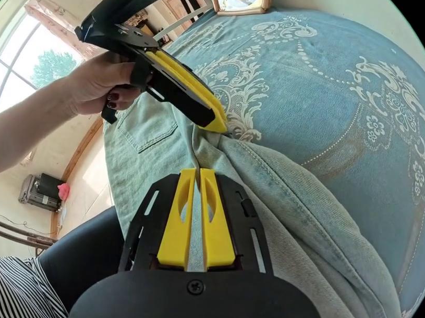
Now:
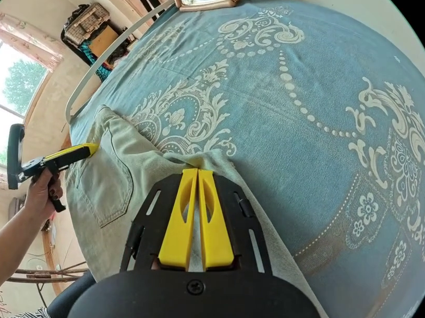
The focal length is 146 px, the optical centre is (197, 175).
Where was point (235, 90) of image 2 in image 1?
[266, 60]
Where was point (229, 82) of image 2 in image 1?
[261, 56]
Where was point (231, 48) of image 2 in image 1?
[262, 38]
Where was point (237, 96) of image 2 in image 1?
[268, 62]
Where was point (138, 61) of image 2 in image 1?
[182, 48]
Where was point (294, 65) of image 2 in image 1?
[308, 48]
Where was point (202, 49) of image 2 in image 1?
[239, 39]
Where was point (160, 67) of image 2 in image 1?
[204, 50]
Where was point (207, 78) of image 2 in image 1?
[244, 54]
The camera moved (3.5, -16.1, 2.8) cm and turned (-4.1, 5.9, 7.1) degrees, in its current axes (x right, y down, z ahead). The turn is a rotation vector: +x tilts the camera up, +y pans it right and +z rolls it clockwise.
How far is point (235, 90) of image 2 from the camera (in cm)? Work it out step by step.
In image 1: (266, 60)
Lens distortion: too large to triangulate
Estimated depth ≈ 22.7 cm
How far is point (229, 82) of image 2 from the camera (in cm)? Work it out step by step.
In image 1: (261, 56)
Lens distortion: too large to triangulate
Estimated depth ≈ 23.8 cm
